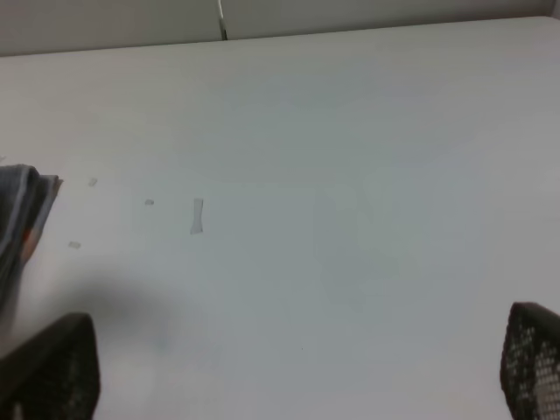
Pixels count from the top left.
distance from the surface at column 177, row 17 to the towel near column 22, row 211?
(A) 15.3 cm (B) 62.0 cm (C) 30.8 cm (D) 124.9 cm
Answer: C
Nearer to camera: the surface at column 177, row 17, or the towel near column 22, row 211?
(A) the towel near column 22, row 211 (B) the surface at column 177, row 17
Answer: A
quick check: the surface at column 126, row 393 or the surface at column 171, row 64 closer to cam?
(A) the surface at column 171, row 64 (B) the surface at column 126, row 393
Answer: B
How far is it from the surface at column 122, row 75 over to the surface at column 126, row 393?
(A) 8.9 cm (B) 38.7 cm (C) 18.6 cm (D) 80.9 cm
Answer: B
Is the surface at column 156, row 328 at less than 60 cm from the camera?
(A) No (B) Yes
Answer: B
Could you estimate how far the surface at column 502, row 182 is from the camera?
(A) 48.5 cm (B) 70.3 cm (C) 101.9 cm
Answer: A
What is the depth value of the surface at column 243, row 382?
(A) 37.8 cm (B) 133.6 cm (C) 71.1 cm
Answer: A
